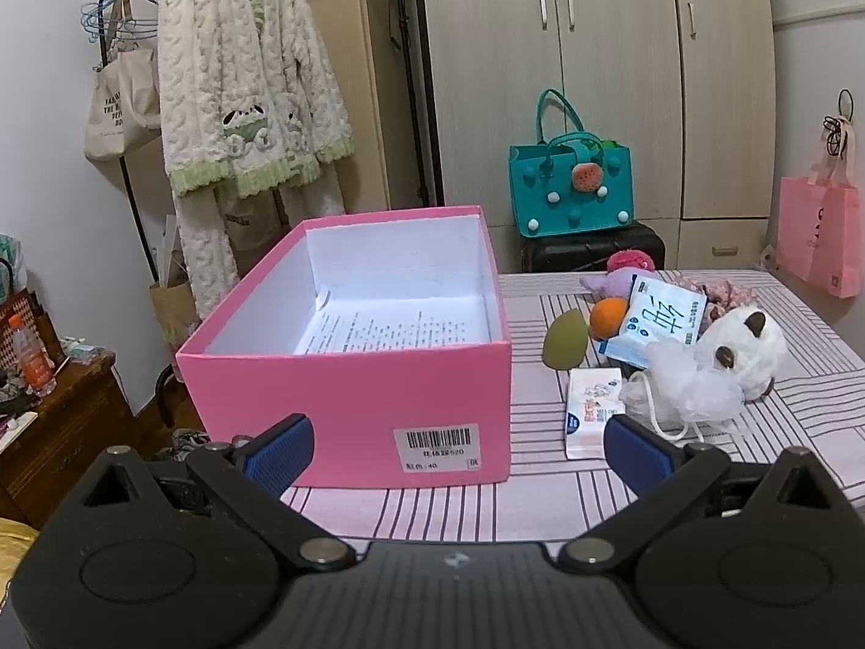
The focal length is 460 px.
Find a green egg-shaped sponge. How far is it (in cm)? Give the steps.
Position in the image: (565, 344)
Edge pixels: (557, 369), (576, 309)
Span in the image = sqrt((576 - 557)**2 + (369 - 309)**2) = 63 px
Physical span ~ 5.5 cm
Depth = focal length * physical span / span in the image = 460 * 5.5 / 63 = 40.2 cm
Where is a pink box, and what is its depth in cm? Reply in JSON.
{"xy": [369, 325], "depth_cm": 48.7}
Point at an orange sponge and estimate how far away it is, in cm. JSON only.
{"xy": [609, 311], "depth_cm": 41.5}
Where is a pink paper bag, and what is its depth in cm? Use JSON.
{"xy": [819, 228], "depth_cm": 84.8}
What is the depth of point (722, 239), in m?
1.23
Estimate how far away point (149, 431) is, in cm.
124.6
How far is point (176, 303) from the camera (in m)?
1.18
